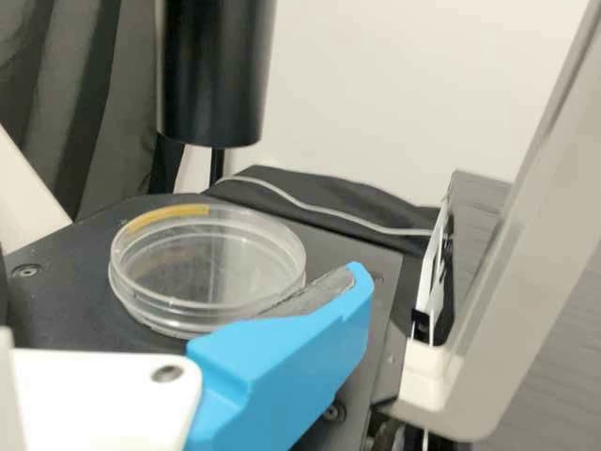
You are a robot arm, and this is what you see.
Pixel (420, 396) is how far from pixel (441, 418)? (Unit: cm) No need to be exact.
1 cm
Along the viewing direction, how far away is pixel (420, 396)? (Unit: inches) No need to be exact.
6 in
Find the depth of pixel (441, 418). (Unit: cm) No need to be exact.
15 cm
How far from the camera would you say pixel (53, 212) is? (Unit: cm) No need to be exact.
22 cm
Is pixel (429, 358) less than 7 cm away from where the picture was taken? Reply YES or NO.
NO
